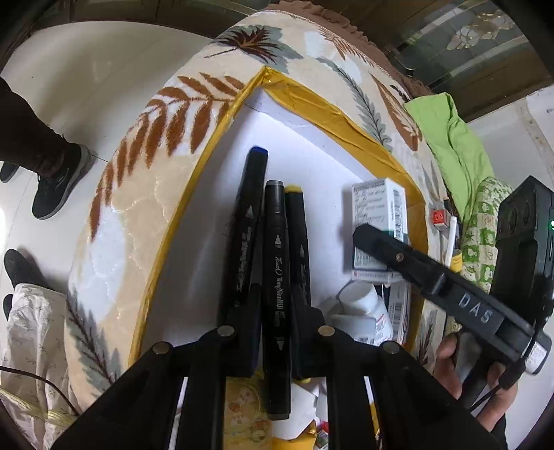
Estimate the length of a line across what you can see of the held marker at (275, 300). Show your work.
True size ≈ 1.5 cm
Edge pixels: (261, 300), (290, 300)
Apparent size = 290 - 261 = 29 px
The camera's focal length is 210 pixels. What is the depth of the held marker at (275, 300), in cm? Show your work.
Depth = focal length * true size / apparent size = 210 * 1.5 / 29 = 10.9 cm
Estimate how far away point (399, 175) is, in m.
0.186
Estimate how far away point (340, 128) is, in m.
0.159
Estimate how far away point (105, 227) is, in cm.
10.8
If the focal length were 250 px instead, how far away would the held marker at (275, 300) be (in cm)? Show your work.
Depth = focal length * true size / apparent size = 250 * 1.5 / 29 = 12.9 cm
